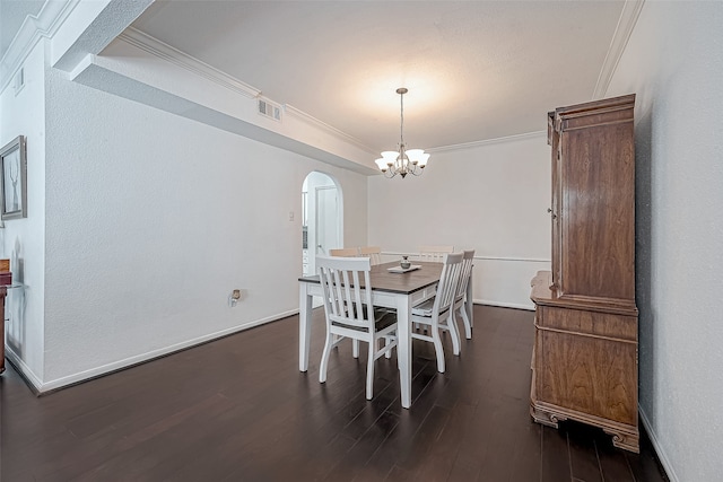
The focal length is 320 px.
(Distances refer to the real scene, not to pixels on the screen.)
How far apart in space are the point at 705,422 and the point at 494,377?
1.38 metres

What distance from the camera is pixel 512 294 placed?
4637 mm

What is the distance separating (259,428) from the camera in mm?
1834

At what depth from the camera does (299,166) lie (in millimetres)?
4383

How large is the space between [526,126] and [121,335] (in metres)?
4.99

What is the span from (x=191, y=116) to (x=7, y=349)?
2726mm

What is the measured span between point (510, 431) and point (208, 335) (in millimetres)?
2838

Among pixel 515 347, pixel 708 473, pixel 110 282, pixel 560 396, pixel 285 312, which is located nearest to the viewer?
pixel 708 473

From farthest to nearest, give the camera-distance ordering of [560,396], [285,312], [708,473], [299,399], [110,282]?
[285,312] → [110,282] → [299,399] → [560,396] → [708,473]

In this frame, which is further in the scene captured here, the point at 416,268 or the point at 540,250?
the point at 540,250

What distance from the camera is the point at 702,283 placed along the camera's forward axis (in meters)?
1.22

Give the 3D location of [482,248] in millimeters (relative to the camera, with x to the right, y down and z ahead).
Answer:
(1872, 122, 4867)

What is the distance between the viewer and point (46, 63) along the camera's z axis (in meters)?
2.22

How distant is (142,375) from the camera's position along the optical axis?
8.23ft

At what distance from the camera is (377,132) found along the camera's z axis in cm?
440

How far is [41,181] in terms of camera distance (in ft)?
7.41

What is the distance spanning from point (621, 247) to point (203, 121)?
3.53m

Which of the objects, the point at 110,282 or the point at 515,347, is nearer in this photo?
the point at 110,282

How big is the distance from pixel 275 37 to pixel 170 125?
139cm

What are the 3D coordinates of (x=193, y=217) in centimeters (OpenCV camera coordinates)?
(-167, -24, 314)

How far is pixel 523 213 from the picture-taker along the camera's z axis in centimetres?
454

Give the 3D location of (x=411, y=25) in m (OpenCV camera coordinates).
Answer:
(0.34, -1.46, 2.13)

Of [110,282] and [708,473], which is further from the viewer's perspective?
[110,282]
